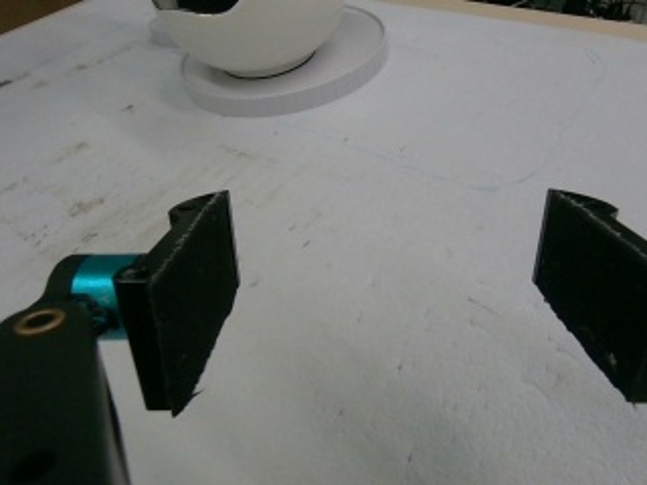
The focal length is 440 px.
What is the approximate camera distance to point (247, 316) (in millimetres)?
198

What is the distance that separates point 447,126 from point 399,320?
144 millimetres

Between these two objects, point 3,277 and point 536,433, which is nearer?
point 536,433

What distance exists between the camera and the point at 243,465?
0.508ft

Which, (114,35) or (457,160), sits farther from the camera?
(114,35)

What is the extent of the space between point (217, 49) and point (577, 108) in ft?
0.760

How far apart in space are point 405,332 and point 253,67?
218mm

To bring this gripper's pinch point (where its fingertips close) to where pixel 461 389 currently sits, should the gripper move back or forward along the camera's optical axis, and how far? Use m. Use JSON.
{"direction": "forward", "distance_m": 0.047}

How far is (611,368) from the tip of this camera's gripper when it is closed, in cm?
5.3

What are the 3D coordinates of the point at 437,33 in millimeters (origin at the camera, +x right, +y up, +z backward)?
(95, 174, -359)

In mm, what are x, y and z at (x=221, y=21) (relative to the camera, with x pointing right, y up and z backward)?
(-61, 134, -269)

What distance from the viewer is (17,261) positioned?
0.823 ft

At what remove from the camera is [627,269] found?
0.076m

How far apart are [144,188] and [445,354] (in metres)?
0.206

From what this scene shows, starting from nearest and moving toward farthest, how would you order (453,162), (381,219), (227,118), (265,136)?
(381,219) < (453,162) < (265,136) < (227,118)

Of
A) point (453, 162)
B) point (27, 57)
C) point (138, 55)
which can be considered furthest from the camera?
point (27, 57)

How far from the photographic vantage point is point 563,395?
150 millimetres

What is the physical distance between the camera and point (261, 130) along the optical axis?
0.985ft

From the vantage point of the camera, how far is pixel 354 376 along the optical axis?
170mm

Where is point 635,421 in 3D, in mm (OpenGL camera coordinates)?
(105, -60, -140)

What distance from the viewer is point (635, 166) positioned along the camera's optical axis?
8.62 inches

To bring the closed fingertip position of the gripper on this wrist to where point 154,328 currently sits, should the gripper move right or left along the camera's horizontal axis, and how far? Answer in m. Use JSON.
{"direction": "left", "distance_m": 0.045}

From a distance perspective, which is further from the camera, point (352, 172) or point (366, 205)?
point (352, 172)

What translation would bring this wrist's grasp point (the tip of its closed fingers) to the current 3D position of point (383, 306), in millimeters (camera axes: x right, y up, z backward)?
(10, -21, -78)

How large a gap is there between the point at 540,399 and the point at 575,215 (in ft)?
0.293

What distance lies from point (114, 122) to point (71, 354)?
32.3 cm

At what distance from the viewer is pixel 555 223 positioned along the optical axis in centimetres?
10.0
